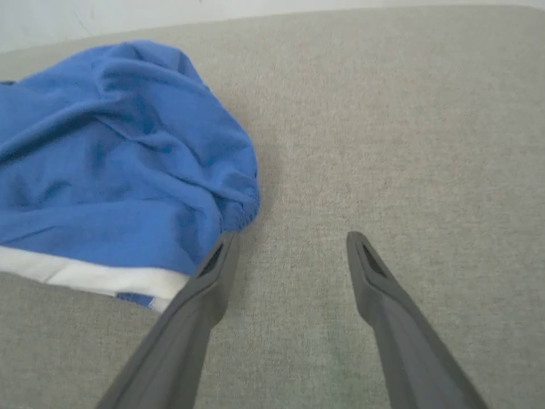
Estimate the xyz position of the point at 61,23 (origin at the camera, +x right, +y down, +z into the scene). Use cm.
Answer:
(-44.0, -37.6, 59.1)

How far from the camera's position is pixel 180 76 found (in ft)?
0.492

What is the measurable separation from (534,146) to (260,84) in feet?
0.718

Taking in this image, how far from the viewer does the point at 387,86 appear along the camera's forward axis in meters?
0.232

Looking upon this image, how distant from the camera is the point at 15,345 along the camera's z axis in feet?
0.563

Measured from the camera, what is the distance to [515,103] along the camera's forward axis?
0.669ft

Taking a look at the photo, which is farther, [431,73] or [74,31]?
[74,31]

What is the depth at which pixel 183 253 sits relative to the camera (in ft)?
0.422

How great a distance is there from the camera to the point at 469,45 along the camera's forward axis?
10.55 inches

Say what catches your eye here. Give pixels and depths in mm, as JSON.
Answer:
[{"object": "shorts", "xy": [102, 165], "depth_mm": 147}]

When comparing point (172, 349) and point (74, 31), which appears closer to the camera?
point (172, 349)

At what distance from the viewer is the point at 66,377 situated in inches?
6.26

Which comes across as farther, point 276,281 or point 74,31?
point 74,31

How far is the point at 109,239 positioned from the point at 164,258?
30 millimetres

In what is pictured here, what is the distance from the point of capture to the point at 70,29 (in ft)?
1.966

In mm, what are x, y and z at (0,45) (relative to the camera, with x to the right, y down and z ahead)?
(-619, -362, 642)

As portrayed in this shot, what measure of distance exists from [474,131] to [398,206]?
3.57 inches

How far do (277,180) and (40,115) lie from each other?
13.7 cm
